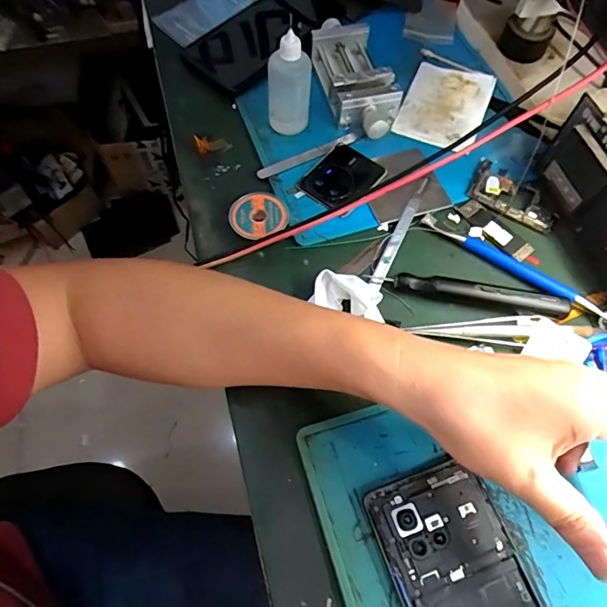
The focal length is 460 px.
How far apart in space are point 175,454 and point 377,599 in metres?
0.832

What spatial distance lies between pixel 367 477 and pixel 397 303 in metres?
0.129

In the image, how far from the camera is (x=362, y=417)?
30.2 centimetres

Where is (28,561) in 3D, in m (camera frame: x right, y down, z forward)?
(-0.250, 0.235, 0.421)

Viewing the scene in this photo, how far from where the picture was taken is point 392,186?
1.038 feet

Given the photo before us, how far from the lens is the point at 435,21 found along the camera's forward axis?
481 millimetres

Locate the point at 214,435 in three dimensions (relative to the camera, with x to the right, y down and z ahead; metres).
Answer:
(-0.196, 0.292, 1.022)

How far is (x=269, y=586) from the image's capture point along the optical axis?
262 millimetres

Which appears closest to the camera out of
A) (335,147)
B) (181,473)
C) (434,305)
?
(434,305)

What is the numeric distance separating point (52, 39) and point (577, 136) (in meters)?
0.861

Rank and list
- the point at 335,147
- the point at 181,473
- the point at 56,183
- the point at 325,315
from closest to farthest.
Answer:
the point at 325,315 → the point at 335,147 → the point at 181,473 → the point at 56,183

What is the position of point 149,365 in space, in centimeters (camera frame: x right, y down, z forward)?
(-9.7, 3.9, 29.1)

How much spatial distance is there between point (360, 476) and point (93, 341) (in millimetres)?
188

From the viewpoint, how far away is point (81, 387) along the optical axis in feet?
3.410

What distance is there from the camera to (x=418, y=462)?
29.1cm

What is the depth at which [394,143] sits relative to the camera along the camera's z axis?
410 mm

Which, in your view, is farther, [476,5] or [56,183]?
[56,183]

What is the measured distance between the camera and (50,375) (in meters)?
0.299

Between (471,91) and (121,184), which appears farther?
(121,184)

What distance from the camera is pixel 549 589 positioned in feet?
0.861

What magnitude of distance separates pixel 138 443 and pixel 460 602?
887 millimetres

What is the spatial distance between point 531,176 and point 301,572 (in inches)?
13.80

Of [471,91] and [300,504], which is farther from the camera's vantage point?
[471,91]
